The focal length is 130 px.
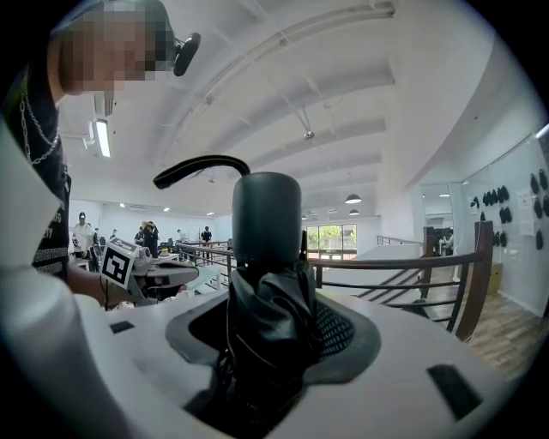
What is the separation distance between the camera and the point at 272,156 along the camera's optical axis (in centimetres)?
380.5

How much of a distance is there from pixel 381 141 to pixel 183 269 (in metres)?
4.649

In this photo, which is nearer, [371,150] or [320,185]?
[371,150]

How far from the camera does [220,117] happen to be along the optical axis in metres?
2.015

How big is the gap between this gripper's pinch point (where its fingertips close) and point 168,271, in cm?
22.4

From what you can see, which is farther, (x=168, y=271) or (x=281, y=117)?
(x=281, y=117)

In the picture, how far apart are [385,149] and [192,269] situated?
14.994 feet

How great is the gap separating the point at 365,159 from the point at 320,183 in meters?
2.206

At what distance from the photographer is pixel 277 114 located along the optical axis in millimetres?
2077

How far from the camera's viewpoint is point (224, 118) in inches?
82.05

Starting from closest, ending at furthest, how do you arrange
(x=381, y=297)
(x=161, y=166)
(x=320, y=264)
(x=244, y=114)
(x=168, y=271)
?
1. (x=168, y=271)
2. (x=320, y=264)
3. (x=381, y=297)
4. (x=244, y=114)
5. (x=161, y=166)

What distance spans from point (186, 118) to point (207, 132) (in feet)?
2.378

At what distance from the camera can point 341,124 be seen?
2421 mm

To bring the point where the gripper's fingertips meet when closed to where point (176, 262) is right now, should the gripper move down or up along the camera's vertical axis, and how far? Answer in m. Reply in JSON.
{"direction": "down", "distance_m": 0.041}

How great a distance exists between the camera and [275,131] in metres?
2.745

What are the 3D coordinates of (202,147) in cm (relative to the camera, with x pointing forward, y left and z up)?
(284.0, 186.6, 195.1)

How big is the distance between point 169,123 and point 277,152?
2897mm

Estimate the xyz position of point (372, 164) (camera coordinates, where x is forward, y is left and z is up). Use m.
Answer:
(3.460, -3.218, 1.905)

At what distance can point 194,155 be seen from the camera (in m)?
3.083

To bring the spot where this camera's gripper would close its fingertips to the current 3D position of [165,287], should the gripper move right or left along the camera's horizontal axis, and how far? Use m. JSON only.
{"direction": "left", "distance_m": 0.204}

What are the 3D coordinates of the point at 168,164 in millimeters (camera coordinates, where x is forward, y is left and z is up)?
(3010, 3137, 1713)

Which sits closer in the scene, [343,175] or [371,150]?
[371,150]

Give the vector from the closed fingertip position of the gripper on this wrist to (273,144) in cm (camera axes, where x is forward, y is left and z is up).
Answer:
(316.0, 3.6, 219.9)

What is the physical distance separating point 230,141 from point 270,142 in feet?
3.500

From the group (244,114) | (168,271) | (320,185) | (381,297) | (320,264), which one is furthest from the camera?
(320,185)

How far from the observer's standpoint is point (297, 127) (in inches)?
103.13

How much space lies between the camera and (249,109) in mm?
1967
